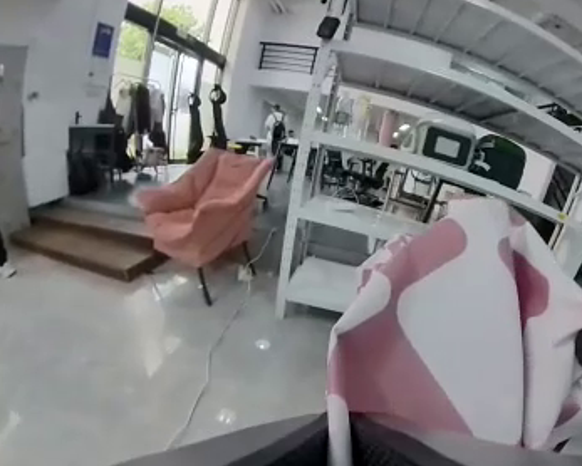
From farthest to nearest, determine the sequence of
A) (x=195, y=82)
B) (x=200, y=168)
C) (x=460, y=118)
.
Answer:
1. (x=195, y=82)
2. (x=200, y=168)
3. (x=460, y=118)

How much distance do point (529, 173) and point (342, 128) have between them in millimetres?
3804

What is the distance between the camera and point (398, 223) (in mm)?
1447

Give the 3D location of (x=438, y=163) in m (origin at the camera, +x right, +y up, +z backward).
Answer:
(0.650, 0.343, -1.035)

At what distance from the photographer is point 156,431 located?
722mm

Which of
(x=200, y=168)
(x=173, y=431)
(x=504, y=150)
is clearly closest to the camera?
(x=173, y=431)

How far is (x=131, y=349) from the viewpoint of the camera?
1091mm

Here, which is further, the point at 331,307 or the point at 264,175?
the point at 264,175

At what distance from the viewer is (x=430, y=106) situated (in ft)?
4.731

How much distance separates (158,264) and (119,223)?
0.605 meters

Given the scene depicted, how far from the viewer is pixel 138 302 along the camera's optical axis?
143.2 centimetres

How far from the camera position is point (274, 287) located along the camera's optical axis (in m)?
1.725

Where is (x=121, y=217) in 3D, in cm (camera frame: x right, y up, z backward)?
(-154.4, 19.4, -220.9)

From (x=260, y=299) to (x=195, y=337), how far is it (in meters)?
0.490

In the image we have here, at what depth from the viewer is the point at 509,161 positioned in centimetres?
101.4

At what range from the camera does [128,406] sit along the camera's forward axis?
80.4 cm

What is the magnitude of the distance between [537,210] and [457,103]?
0.766 meters

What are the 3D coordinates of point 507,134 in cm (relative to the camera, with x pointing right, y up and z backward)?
(139.5, 74.6, -132.4)

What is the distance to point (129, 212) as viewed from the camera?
231.8 cm

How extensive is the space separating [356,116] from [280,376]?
1.239m

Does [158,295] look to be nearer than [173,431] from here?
No

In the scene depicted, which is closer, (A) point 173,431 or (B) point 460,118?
(A) point 173,431

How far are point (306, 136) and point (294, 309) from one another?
3.219ft
